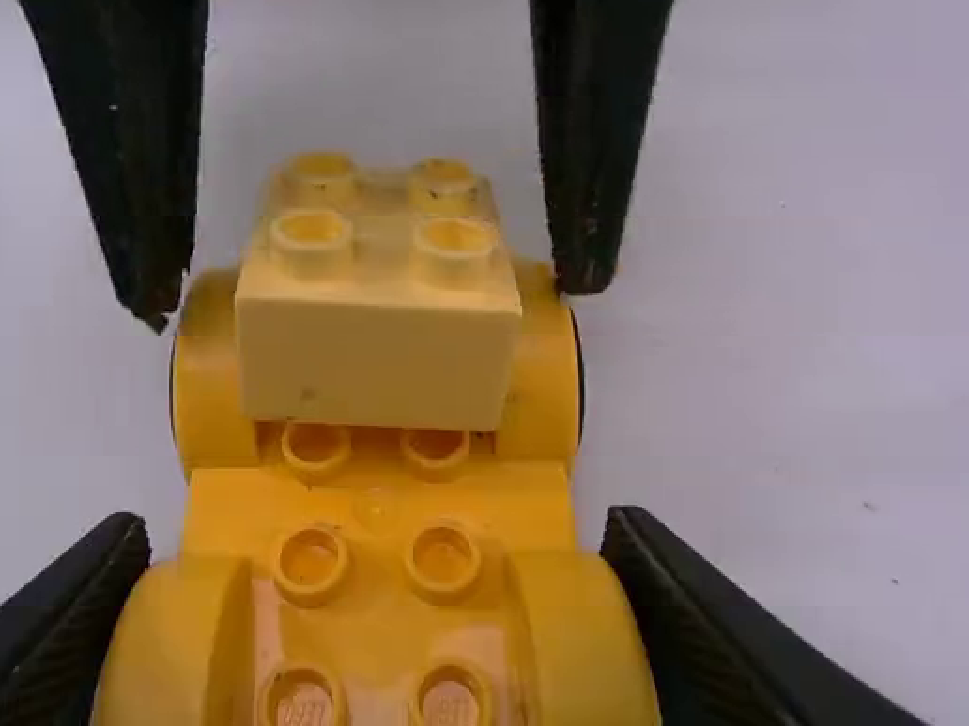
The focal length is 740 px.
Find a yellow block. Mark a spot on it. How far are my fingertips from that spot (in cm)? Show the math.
Where the fingertips would meet: at (386, 554), depth ≈ 9.5 cm
Yellow block: at (376, 286), depth ≈ 8.5 cm
Forward = object depth - fingertip depth = 8.5 - 9.5 = -1.0 cm
Right of the fingertips ≈ -0.1 cm
Down from the fingertips ≈ -3.5 cm
Distance = √(forward² + right² + down²) = √((-1.0)² + (-0.1)² + (-3.5)²) = 3.6 cm
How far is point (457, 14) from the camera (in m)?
0.211
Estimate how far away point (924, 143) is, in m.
0.166
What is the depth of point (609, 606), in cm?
7.7
